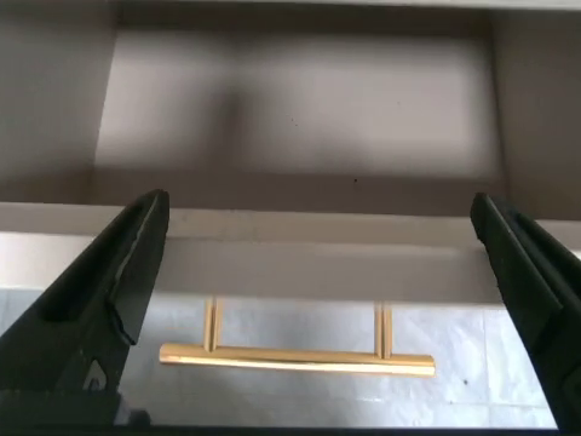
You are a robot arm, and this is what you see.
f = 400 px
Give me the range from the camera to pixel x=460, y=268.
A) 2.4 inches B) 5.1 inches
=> B
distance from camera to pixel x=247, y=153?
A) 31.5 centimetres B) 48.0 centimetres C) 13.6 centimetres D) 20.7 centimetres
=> A
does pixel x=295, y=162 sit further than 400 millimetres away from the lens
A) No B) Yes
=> A
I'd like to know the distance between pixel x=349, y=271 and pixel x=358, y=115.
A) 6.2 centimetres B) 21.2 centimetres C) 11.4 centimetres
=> B
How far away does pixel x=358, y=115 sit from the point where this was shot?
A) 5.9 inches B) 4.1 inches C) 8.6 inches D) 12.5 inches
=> D
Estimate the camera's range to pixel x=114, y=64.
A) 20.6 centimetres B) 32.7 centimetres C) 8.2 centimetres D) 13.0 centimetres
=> B
